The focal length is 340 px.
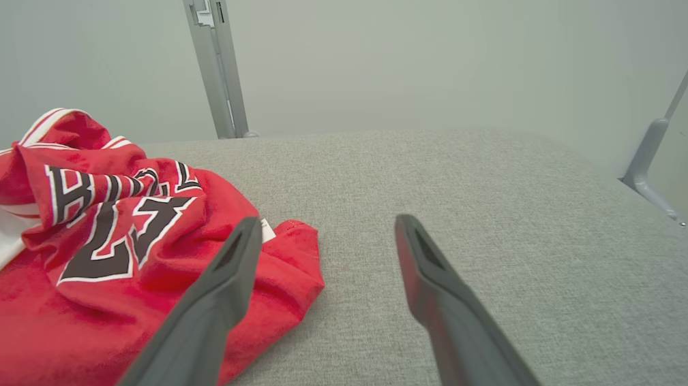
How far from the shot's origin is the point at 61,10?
22.44 inches

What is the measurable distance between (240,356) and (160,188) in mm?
151

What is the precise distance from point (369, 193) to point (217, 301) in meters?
0.24

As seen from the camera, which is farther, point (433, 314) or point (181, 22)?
point (181, 22)

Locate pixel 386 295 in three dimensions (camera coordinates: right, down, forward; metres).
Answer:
(0.027, 0.066, 0.216)

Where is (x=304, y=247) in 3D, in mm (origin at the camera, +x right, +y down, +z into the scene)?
(-27, 38, 227)

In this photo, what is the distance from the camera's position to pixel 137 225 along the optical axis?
0.19 m

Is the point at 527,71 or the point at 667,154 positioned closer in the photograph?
the point at 527,71

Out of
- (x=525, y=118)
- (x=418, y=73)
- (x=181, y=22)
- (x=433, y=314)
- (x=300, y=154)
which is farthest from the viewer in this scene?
(x=525, y=118)

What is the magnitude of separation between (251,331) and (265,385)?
31mm

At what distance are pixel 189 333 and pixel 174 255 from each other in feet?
0.46

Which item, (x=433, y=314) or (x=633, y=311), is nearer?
(x=433, y=314)

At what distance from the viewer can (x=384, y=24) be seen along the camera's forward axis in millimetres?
660

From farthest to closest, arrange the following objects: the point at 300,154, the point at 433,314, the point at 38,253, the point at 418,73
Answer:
the point at 418,73 > the point at 300,154 > the point at 38,253 > the point at 433,314

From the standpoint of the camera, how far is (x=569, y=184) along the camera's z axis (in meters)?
0.34

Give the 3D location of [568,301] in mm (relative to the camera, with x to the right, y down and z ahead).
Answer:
(142, 69, 219)

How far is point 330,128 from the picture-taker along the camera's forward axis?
77.2 cm

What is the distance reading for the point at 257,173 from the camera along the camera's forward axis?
0.34 metres

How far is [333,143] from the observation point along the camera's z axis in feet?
1.35

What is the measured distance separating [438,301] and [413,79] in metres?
0.71

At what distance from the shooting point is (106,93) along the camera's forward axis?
66.3 cm

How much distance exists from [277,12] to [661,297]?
0.67 meters

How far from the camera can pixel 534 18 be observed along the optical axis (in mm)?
674
